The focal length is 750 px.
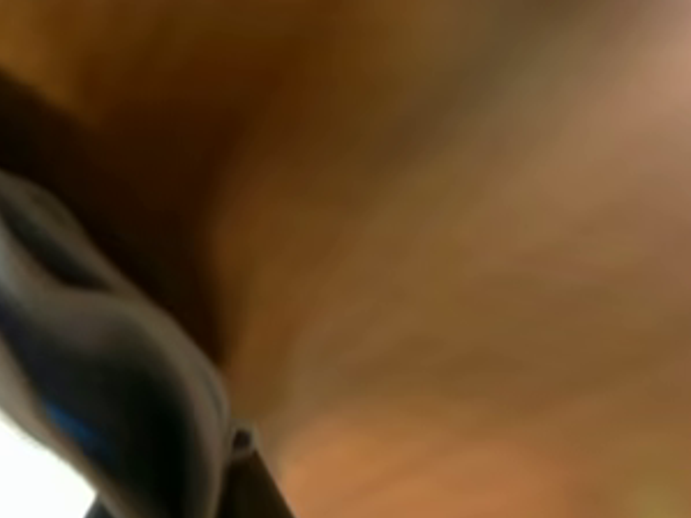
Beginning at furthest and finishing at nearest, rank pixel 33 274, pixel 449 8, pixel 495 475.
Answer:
pixel 495 475
pixel 33 274
pixel 449 8

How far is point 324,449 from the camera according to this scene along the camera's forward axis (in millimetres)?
120

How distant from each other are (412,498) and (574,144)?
0.083 meters

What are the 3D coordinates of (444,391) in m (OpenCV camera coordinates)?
(0.012, 0.016, 0.100)

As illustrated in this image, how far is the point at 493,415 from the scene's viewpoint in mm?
105

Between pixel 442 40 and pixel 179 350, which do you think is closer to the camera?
pixel 442 40

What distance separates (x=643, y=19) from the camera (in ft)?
0.186

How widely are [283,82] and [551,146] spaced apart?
2.3 cm

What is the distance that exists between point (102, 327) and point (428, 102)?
0.045 metres

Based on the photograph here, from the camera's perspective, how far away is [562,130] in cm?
6.5

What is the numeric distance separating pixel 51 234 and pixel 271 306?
26 mm

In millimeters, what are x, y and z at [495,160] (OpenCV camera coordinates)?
(12, -9, 68)

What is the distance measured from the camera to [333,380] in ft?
0.328

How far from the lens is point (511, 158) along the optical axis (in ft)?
0.223

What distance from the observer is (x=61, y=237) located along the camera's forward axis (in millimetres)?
76

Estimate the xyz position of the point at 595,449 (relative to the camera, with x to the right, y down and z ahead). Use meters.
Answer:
(0.032, 0.025, 0.111)

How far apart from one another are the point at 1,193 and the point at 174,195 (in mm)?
18

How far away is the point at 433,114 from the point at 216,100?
1.8 centimetres

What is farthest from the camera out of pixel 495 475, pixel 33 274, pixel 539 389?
pixel 495 475

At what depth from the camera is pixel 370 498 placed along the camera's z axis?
0.135 m

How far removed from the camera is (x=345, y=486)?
0.432 ft

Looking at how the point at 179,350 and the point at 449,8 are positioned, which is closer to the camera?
the point at 449,8

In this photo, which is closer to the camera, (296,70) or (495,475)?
(296,70)
